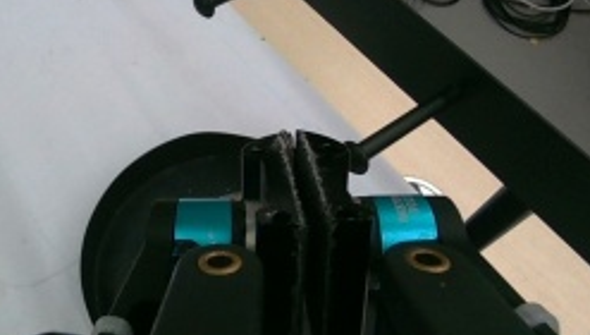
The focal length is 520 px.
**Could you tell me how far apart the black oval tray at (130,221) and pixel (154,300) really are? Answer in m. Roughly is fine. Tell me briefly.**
approx 0.24 m

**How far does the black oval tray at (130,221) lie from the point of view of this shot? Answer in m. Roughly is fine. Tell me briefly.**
Around 0.31 m.

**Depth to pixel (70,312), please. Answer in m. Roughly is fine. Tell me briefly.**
Roughly 0.28 m from the viewpoint.

